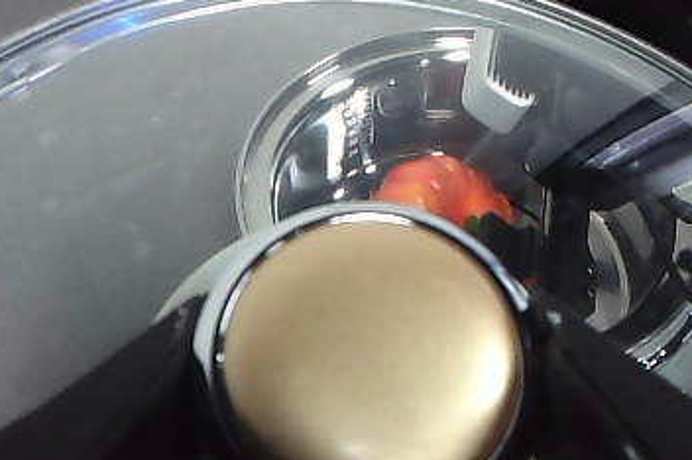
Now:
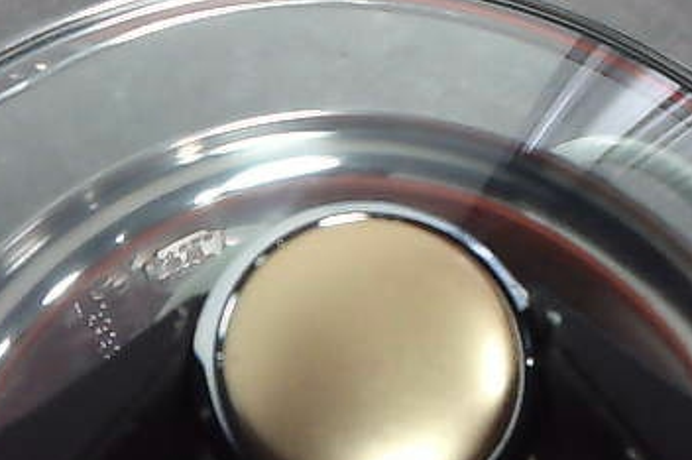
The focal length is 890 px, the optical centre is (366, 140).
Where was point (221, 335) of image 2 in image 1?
moved
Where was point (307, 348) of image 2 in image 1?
moved
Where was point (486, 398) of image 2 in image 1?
moved
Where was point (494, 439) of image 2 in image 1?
moved
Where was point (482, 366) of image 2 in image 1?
moved
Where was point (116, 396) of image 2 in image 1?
on the gripper
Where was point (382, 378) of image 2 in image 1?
moved
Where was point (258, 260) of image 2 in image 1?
moved
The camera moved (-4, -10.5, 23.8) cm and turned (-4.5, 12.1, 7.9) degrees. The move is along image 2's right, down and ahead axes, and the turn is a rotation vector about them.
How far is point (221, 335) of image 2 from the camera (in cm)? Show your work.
In image 1: it moved, so can't triangulate
Depth ≈ 10.9 cm
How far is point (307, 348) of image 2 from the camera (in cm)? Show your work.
In image 1: it moved, so can't triangulate
Depth ≈ 10.6 cm
